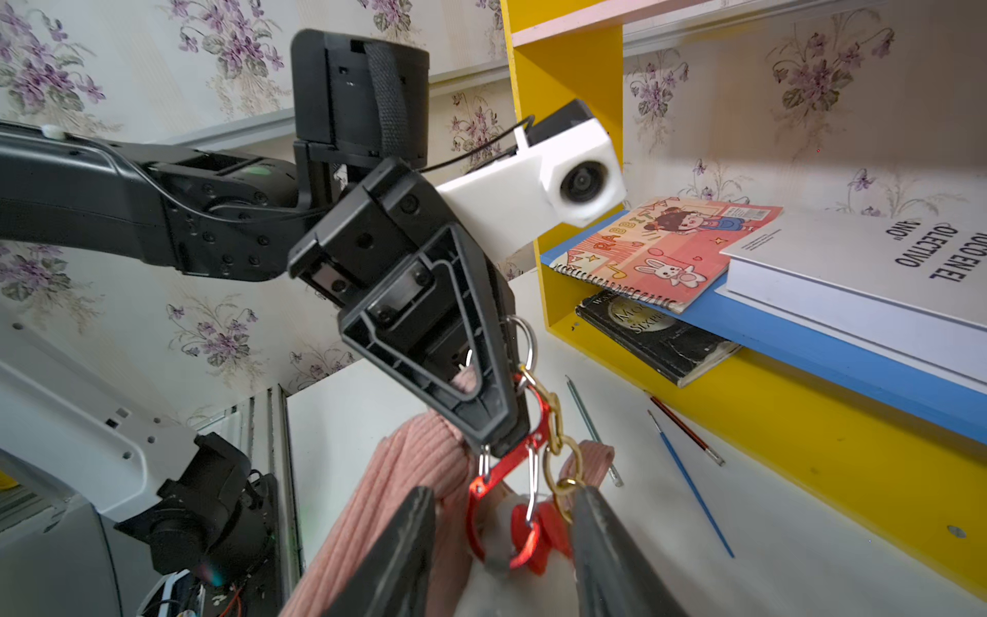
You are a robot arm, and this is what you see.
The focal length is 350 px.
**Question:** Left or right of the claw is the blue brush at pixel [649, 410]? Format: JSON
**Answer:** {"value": "right"}

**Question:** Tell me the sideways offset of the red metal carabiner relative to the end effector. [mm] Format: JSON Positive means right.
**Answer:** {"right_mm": -5}

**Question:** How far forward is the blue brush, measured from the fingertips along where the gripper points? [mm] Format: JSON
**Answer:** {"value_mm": 283}

